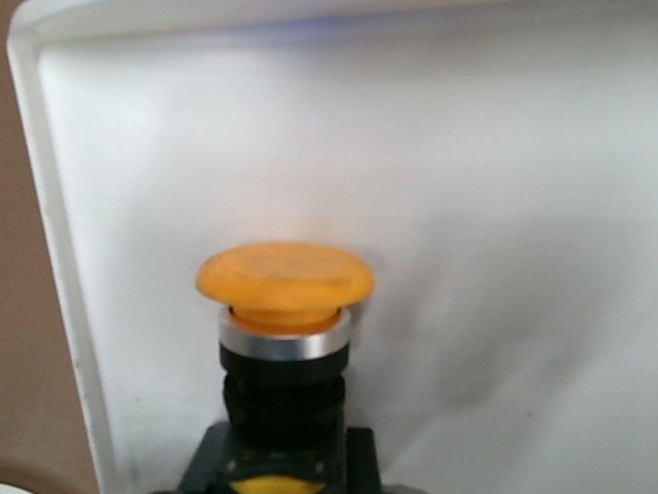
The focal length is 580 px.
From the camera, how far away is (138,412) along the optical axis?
0.552 ft

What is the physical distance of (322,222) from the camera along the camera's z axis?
5.85 inches

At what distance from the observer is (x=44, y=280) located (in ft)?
1.215

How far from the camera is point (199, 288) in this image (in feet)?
0.441

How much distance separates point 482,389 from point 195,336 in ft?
0.266

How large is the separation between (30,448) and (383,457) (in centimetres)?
32.9

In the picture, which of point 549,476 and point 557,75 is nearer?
point 557,75

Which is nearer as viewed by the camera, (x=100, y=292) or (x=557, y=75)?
(x=557, y=75)

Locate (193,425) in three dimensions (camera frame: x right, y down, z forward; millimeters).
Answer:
(-40, 53, 170)

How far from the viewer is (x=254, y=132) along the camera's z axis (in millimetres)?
143

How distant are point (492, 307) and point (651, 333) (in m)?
0.043

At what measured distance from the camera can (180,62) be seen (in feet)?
0.452

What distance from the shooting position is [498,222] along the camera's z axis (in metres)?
0.145

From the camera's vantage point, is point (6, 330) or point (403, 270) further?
point (6, 330)

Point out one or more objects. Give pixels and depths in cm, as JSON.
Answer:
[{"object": "white drawer floor", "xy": [567, 220], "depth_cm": 14.4}, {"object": "orange cap", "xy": [286, 274], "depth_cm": 13.4}]

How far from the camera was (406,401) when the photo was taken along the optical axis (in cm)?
16.4

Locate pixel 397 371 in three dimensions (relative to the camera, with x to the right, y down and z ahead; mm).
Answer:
(19, 35, 161)
